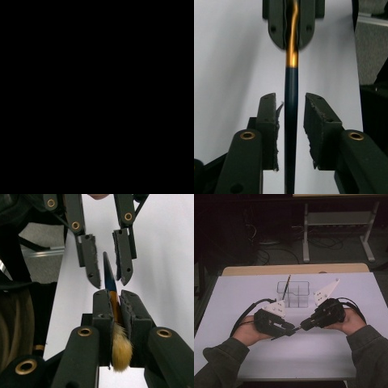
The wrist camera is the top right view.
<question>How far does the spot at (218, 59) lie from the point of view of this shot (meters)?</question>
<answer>About 0.259 m.</answer>
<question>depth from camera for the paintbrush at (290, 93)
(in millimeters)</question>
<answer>About 88 mm.</answer>
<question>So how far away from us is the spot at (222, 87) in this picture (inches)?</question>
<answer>About 9.4 in.</answer>
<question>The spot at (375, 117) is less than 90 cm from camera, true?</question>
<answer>Yes.</answer>
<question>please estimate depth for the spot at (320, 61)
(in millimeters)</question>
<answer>About 282 mm.</answer>
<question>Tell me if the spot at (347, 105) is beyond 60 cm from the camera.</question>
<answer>No.</answer>
